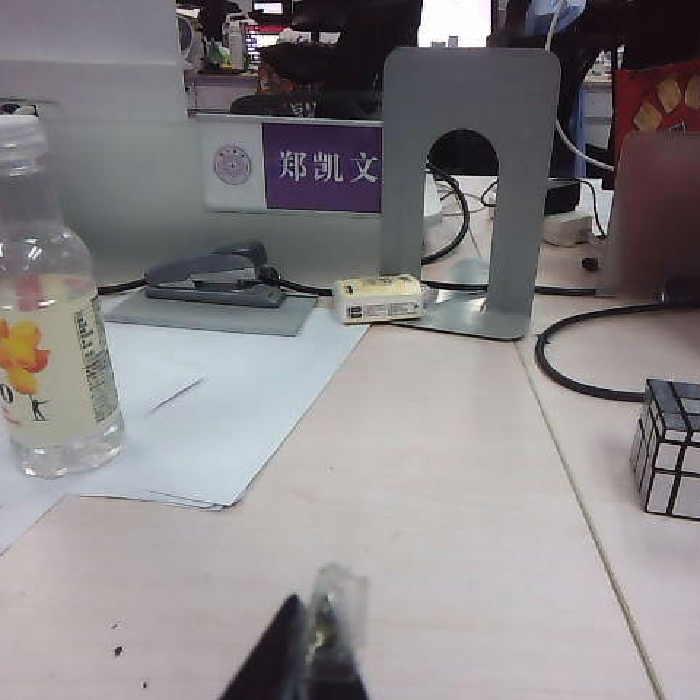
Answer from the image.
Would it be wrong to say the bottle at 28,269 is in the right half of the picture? Yes.
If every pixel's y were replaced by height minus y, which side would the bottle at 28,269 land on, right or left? Left.
